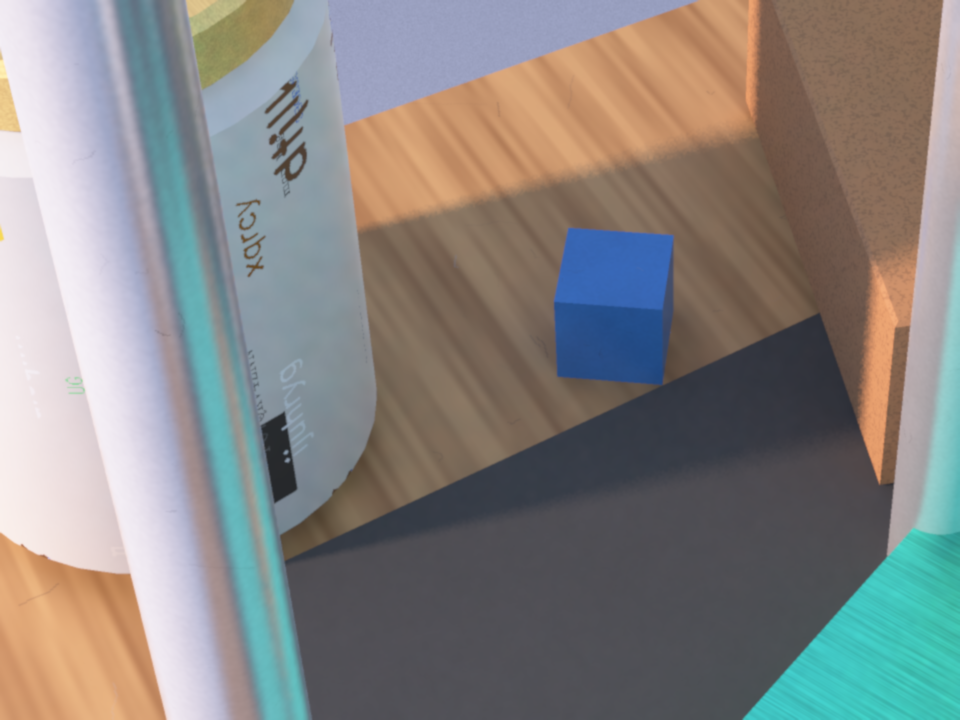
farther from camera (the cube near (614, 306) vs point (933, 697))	the cube near (614, 306)
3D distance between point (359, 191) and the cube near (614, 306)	9 cm
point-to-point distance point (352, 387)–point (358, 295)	2 cm
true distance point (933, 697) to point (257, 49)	16 cm
